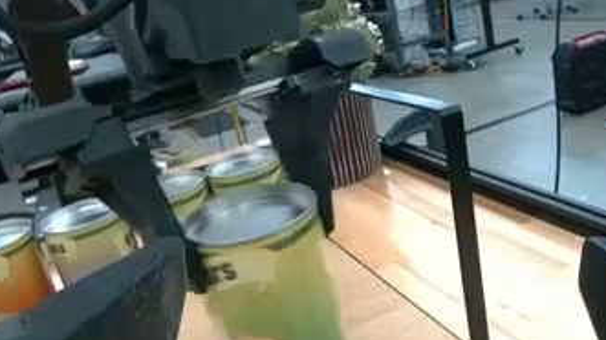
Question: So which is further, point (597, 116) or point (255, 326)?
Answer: Point (597, 116)

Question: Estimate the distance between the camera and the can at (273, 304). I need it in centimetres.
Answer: 28.0 cm

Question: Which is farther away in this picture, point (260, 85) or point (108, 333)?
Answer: Point (260, 85)

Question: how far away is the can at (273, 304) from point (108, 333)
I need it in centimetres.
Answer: 20.6 cm

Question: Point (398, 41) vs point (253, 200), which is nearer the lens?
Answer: Point (253, 200)

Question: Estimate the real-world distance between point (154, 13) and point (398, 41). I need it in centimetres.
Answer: 433.7 cm

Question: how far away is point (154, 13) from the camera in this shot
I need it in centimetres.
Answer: 24.9 cm

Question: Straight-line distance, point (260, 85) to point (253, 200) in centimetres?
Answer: 5.9 cm

